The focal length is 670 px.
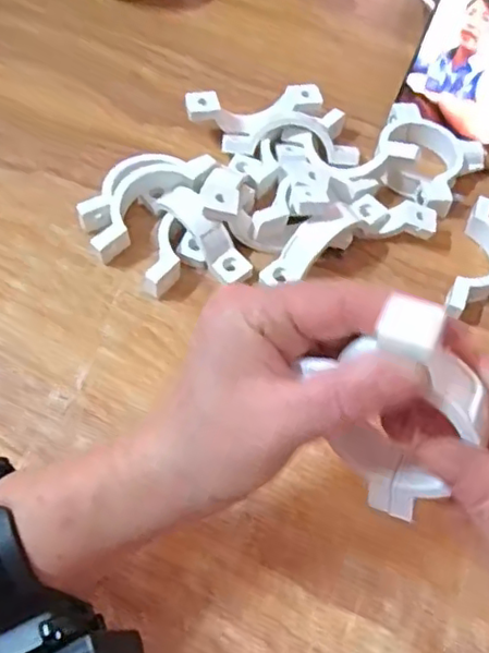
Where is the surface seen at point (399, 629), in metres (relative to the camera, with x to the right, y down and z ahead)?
(0.067, 0.130, 0.295)

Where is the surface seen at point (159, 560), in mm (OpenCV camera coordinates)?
(-38, 104, 303)

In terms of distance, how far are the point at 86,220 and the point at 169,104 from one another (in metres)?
0.127

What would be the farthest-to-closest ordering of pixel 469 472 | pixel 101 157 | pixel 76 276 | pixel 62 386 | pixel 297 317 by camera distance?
pixel 101 157 → pixel 76 276 → pixel 62 386 → pixel 297 317 → pixel 469 472

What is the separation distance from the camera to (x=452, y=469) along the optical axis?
0.198m

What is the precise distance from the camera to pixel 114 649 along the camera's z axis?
24.5 centimetres

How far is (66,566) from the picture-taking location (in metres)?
0.238

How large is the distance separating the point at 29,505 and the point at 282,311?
0.111m

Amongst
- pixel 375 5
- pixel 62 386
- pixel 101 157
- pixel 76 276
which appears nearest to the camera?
pixel 62 386

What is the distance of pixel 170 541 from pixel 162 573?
0.014m

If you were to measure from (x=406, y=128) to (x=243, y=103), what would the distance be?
0.381ft

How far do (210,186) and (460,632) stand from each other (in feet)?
0.838

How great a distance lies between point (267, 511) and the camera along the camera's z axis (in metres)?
0.319

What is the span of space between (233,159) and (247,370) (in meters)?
0.242

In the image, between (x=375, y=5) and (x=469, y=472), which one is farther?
(x=375, y=5)

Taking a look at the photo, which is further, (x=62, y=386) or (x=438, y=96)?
(x=438, y=96)

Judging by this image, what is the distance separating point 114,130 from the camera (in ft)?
1.461

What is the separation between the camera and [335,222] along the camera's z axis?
0.375 m

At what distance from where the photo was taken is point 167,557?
0.998 feet

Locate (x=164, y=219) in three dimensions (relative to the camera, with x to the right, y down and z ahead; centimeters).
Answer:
(-4.6, -6.2, 38.4)

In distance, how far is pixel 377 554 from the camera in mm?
311

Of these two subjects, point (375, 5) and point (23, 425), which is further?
point (375, 5)

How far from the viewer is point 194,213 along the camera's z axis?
382 mm
